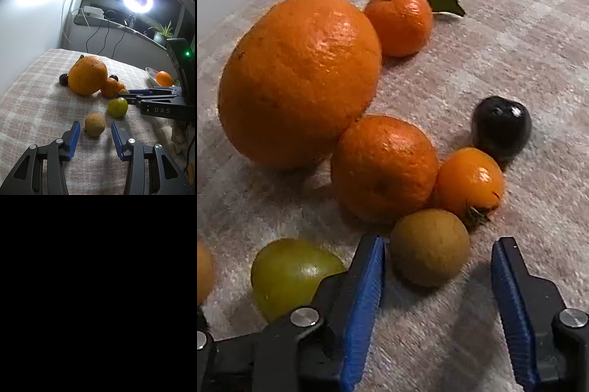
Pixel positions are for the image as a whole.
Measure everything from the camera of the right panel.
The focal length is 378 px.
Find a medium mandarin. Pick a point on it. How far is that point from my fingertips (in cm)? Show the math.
Where the fingertips would meet: pixel (435, 255), depth ≈ 12.9 cm
Medium mandarin: pixel (382, 168), depth ≈ 12.0 cm
Ahead = object depth − fingertip depth = 12.0 − 12.9 = -0.9 cm
Right of the fingertips ≈ -1.7 cm
Down from the fingertips ≈ -3.1 cm
Total distance = √(ahead² + right² + down²) = √((-0.9)² + (-1.7)² + (-3.1)²) = 3.6 cm
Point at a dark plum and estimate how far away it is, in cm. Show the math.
Position in the image: (502, 127)
Opposite edges: (475, 107), (524, 146)
Span in the image = √((524 − 475)² + (146 − 107)²) = 63 px
Real span ≈ 2.5 cm
Depth = focal length × real span ÷ span in the image = 378 × 2.5 ÷ 63 = 15.0 cm
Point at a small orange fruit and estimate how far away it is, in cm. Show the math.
Position in the image: (469, 185)
Opposite edges: (439, 170), (501, 203)
Span in the image = √((501 − 439)² + (203 − 170)²) = 70 px
Real span ≈ 2.4 cm
Depth = focal length × real span ÷ span in the image = 378 × 2.4 ÷ 70 = 13.0 cm
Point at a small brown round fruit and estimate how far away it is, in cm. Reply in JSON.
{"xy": [429, 247], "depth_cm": 11.3}
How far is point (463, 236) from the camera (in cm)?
11.6
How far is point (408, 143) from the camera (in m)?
0.124
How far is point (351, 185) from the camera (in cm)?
12.4
